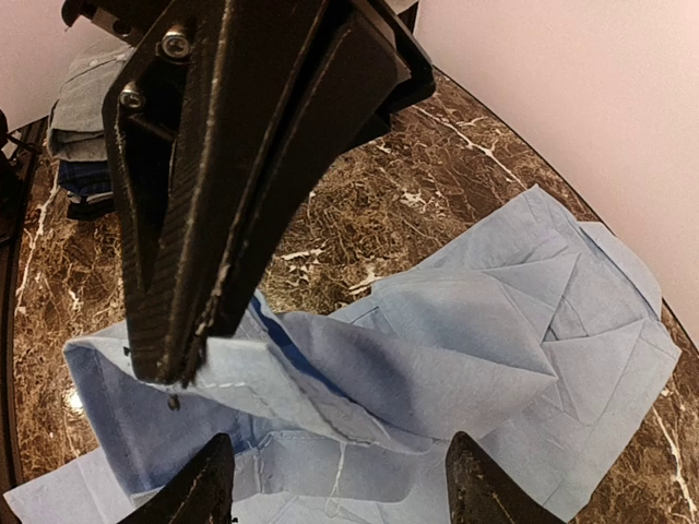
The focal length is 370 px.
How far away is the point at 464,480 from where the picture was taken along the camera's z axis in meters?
0.08

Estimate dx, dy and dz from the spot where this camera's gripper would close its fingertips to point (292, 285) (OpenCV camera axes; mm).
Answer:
(-43, -32, 242)

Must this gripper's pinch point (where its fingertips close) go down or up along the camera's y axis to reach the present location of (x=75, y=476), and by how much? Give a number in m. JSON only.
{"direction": "down", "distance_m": 0.113}

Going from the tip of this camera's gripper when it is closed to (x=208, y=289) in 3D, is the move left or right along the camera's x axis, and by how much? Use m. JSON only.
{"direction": "left", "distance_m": 0.019}

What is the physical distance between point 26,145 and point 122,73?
1.970ft

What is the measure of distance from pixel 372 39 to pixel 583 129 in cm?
51.2

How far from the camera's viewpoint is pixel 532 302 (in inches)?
12.86

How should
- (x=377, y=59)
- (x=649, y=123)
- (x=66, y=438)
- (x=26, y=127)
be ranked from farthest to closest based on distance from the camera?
(x=26, y=127) → (x=649, y=123) → (x=66, y=438) → (x=377, y=59)

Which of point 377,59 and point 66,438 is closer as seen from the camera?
point 377,59

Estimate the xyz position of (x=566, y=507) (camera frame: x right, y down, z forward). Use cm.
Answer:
(18.7, 20.2, 22.4)

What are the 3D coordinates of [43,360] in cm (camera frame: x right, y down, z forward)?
(-27.8, 9.2, 26.7)

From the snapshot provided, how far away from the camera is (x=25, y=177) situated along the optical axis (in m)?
0.40

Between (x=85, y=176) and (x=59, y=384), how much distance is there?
213mm

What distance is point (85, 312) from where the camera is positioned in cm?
30.1

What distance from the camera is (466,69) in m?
0.59

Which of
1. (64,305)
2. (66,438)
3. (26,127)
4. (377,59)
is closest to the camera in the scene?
(377,59)

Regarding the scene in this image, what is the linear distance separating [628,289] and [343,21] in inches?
16.94

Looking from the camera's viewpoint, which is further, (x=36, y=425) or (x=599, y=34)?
(x=599, y=34)

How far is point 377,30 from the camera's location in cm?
7.0

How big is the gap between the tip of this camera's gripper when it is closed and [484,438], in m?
0.22

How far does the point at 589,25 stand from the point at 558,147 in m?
0.19

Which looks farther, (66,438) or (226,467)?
(66,438)

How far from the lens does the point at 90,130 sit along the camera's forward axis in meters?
0.30

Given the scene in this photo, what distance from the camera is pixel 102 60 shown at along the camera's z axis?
1.157 feet

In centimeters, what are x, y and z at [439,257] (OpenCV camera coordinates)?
(9.8, -0.6, 35.6)

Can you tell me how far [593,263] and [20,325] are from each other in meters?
0.62

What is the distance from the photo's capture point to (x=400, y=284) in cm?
32.6
